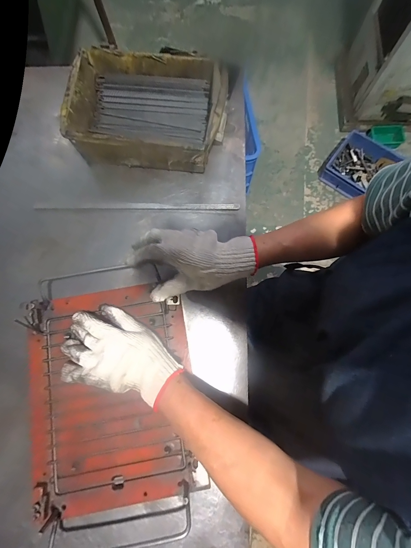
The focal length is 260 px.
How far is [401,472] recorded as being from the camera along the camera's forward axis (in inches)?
7.43

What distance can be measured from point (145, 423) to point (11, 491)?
0.711ft

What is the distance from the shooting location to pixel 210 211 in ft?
1.515

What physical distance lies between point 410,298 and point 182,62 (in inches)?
19.37

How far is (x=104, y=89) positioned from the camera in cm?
48.2

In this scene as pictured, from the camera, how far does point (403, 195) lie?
0.895 ft

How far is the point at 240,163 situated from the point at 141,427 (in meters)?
0.470

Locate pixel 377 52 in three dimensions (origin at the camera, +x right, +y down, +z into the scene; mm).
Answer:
(696, -900, 1055)

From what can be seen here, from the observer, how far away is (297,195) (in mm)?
1210

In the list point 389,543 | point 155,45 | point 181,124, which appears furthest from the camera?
point 155,45

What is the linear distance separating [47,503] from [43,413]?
0.114 meters

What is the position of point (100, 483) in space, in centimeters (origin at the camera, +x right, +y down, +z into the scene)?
(-14.7, 29.4, 36.5)

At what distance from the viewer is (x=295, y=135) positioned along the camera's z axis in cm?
135.9

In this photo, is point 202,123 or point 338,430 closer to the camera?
point 338,430

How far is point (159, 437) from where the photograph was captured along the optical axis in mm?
377

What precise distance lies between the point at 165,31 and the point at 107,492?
6.441ft

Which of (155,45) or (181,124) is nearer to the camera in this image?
(181,124)

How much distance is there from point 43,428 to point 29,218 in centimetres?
34.2

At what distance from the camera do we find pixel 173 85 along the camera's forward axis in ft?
1.554

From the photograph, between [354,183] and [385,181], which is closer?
[385,181]

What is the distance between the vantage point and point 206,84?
18.47 inches

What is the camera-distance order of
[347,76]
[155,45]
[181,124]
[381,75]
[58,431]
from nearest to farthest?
1. [58,431]
2. [181,124]
3. [381,75]
4. [347,76]
5. [155,45]

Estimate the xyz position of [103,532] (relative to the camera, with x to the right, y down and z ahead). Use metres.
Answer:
(-0.143, 0.364, 0.365)
